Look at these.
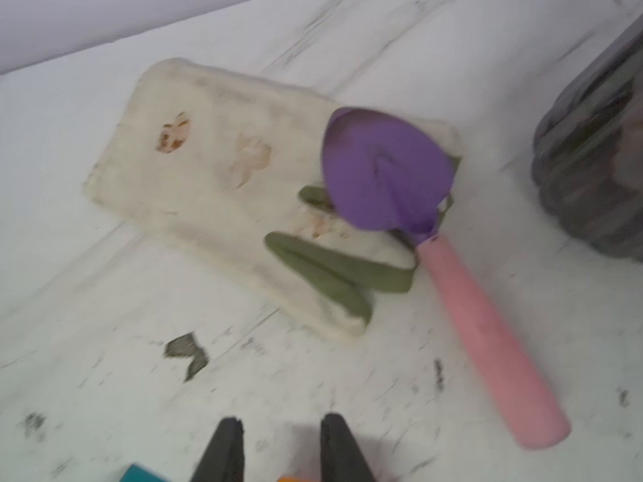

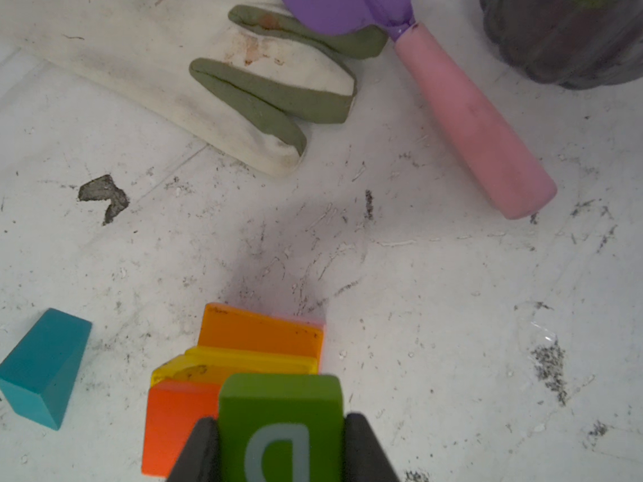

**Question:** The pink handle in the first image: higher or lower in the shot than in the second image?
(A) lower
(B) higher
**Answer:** (A)

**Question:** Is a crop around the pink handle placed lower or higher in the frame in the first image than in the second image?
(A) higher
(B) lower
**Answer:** (B)

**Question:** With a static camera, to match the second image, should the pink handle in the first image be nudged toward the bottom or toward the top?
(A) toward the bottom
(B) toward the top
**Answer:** (B)

